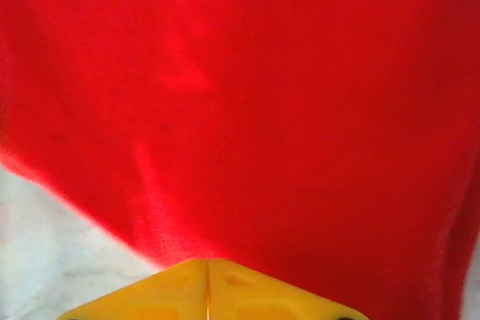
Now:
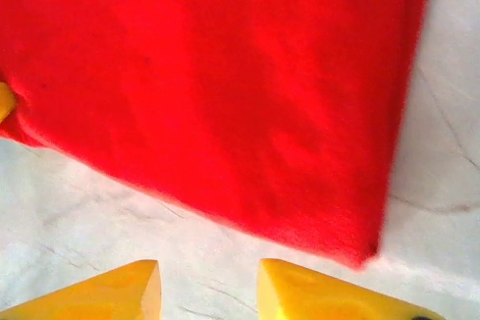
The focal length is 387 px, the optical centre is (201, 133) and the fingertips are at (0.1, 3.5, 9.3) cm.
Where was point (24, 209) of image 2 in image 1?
[39, 234]
